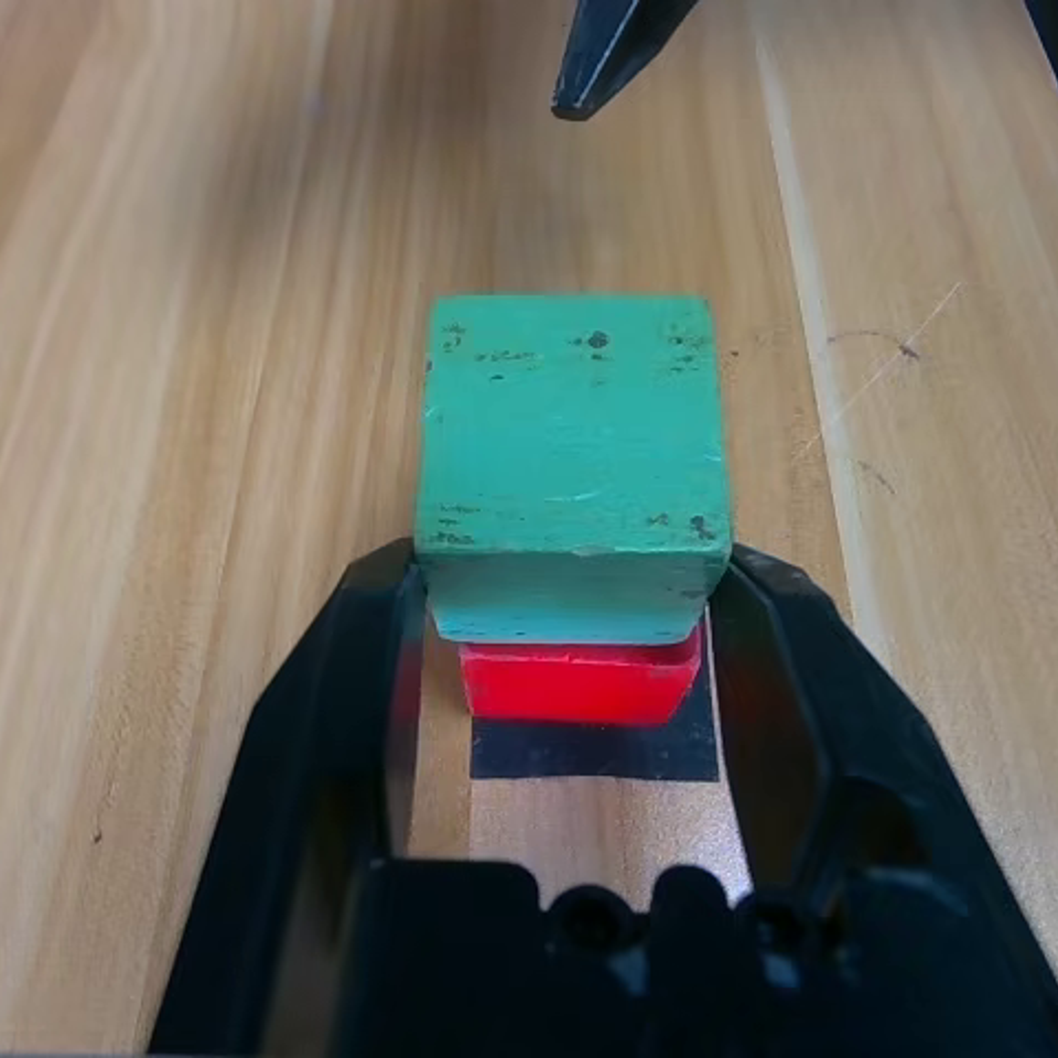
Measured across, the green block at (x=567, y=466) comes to 0.037 m.
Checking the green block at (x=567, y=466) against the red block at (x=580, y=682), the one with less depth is the green block.
